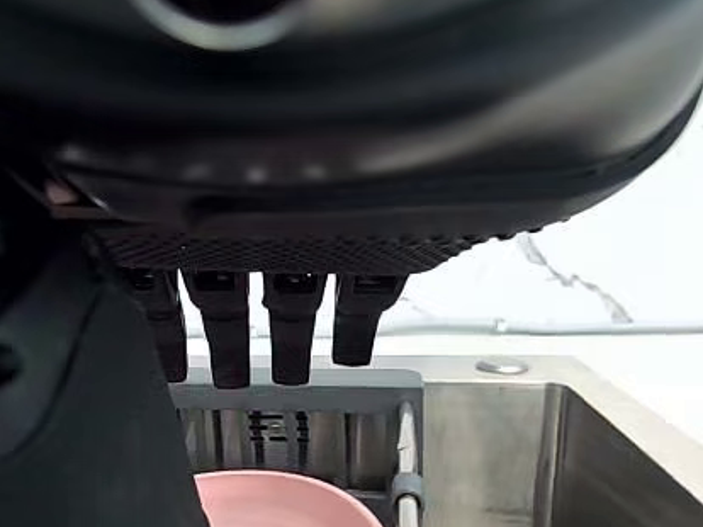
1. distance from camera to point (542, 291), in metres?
0.460
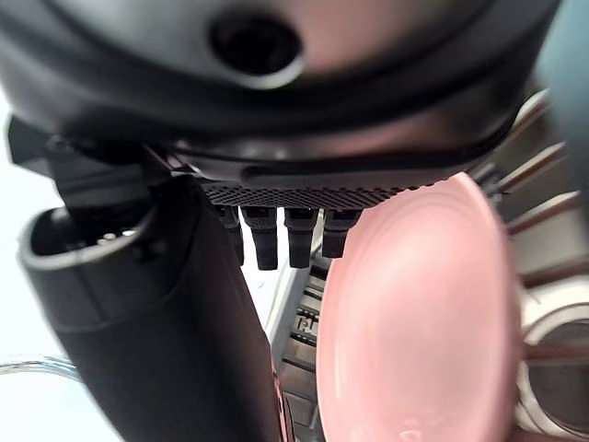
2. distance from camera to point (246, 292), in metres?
0.073
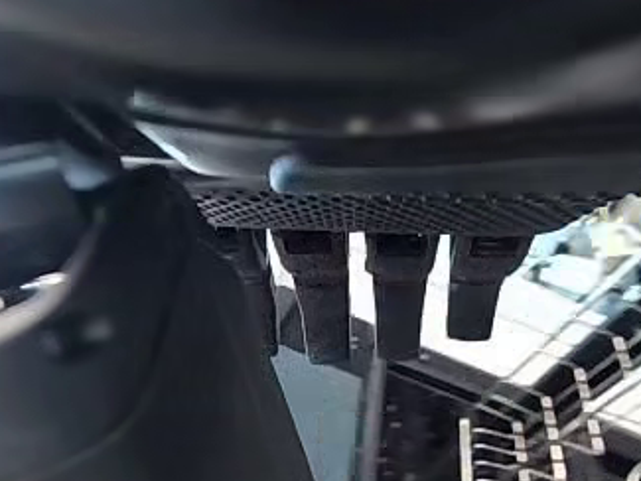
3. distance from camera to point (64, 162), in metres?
0.056
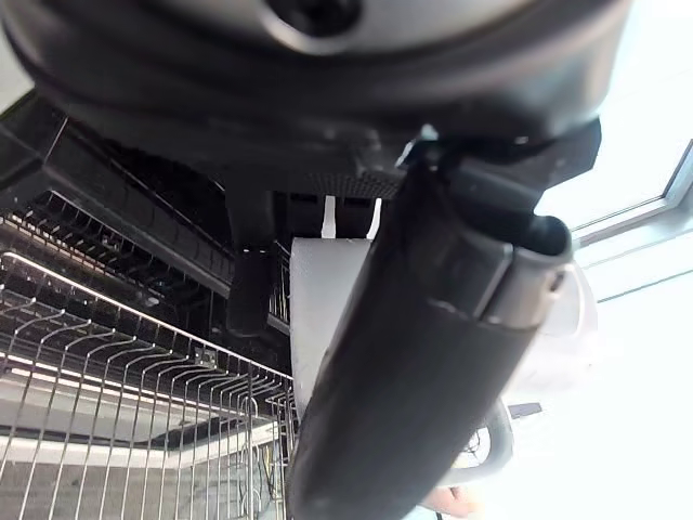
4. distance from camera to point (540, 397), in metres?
0.134
